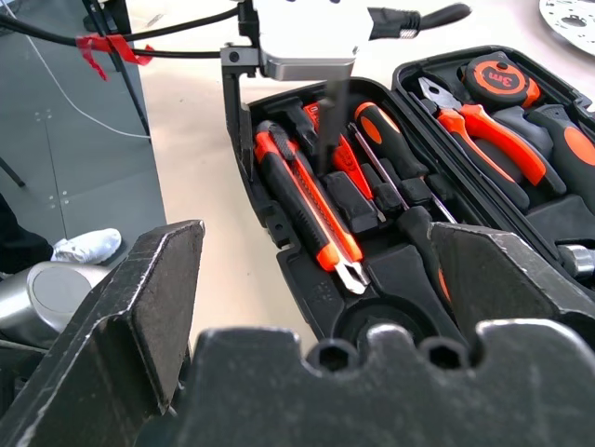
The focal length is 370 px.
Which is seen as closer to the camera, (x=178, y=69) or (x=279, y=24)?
(x=279, y=24)

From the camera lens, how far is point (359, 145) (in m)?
0.29

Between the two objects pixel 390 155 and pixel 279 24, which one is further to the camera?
pixel 390 155

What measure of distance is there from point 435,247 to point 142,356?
0.08 m

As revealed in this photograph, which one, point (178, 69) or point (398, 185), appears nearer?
point (398, 185)

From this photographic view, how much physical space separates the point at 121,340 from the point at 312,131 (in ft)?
0.80

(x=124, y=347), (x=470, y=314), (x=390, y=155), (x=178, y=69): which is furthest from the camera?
(x=178, y=69)

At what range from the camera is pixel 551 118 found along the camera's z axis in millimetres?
287

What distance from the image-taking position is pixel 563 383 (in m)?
0.05

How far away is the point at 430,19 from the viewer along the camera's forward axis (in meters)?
0.25

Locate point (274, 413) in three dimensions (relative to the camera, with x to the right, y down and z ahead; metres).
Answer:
(-0.002, 0.021, 0.042)

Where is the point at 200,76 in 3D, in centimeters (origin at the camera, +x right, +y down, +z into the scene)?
(-8.7, -13.7, 34.2)

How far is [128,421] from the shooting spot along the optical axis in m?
0.06

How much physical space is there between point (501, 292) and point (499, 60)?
13.04 inches

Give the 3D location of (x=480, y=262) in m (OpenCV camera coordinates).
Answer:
(0.039, 0.008, 0.078)

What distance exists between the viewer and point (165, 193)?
0.26 meters

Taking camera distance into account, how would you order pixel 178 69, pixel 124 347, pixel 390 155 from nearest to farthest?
pixel 124 347
pixel 390 155
pixel 178 69

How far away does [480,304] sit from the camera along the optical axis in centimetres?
8.0

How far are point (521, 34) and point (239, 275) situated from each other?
1.279 feet

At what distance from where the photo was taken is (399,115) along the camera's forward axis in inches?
11.53

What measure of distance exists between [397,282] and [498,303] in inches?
5.52

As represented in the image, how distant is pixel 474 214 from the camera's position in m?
0.24

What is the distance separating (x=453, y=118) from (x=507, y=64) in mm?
93
